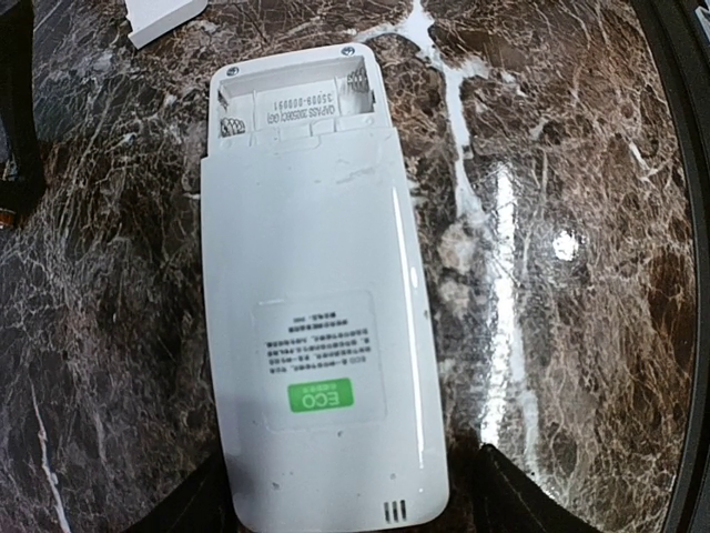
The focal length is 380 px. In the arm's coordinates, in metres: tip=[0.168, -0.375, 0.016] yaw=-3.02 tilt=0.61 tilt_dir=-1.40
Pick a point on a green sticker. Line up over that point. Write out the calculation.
Green sticker: at (320, 395)
Spot straight below the gripper: (354, 469)
Gap right in the image ≈ -0.007 m
Gap up in the image ≈ 0.023 m
Image right, in the arm's axes = (cos(yaw), sin(yaw)) = (cos(-3.02), sin(-3.02)) = (-0.993, -0.121)
Image up, in the arm's axes = (-sin(yaw), cos(yaw)) = (0.121, -0.993)
Move = gap right × image right + gap up × image up = -0.007 × (-0.993, -0.121) + 0.023 × (0.121, -0.993) = (0.010, -0.022) m
Target = tip + move = (0.168, -0.375) + (0.010, -0.022) = (0.178, -0.397) m
Distance to move = √(0.010² + (-0.022)²) = 0.024 m
Lined up already (within 0.02 m)? 0.024 ≥ 0.02, so no
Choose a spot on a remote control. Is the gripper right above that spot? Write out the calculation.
Remote control: at (323, 301)
Spot straight below the gripper: (354, 469)
Gap right in the image ≈ -0.007 m
Gap up in the image ≈ 0.045 m
Image right, in the arm's axes = (cos(yaw), sin(yaw)) = (cos(-3.02), sin(-3.02)) = (-0.993, -0.121)
Image up, in the arm's axes = (-sin(yaw), cos(yaw)) = (0.121, -0.993)
Move = gap right × image right + gap up × image up = -0.007 × (-0.993, -0.121) + 0.045 × (0.121, -0.993) = (0.012, -0.044) m
Target = tip + move = (0.168, -0.375) + (0.012, -0.044) = (0.180, -0.419) m
Distance to move = √(0.012² + (-0.044)²) = 0.046 m
Lined up (within 0.02 m)? 0.046 ≥ 0.02, so no
